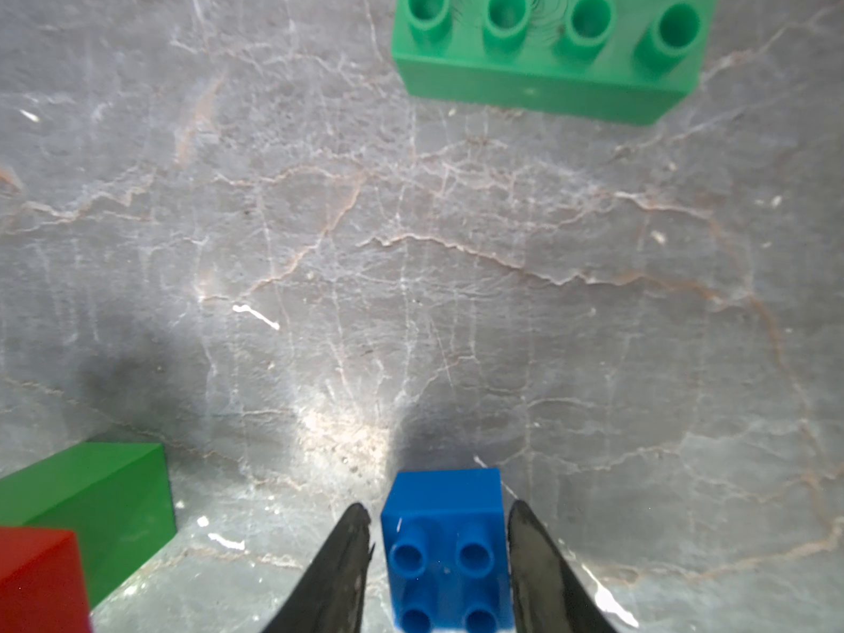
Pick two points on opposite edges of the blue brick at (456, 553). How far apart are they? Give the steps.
Actual span ≈ 2.8 cm
Opposite edges: (386, 559), (506, 549)
Span in the image = √((506 − 386)² + (559 − 549)²) = 120 px
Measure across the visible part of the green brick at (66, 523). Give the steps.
Actual span ≈ 4.3 cm
Opposite edges: (39, 461), (100, 600)
Span in the image = √((100 − 39)² + (600 − 461)²) = 152 px
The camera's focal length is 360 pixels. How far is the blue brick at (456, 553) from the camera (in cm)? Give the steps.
Depth = focal length × actual span / span in the image = 360 × 2.8 / 120 = 8.4 cm
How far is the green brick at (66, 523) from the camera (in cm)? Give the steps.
Depth = focal length × actual span / span in the image = 360 × 4.3 / 152 = 10.2 cm
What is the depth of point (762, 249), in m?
0.091
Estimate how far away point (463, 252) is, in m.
0.100
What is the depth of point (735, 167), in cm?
8.9
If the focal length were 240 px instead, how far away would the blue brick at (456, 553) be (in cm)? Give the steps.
Depth = focal length × actual span / span in the image = 240 × 2.8 / 120 = 5.6 cm
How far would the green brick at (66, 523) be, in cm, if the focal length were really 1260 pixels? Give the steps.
Depth = focal length × actual span / span in the image = 1260 × 4.3 / 152 = 35.6 cm
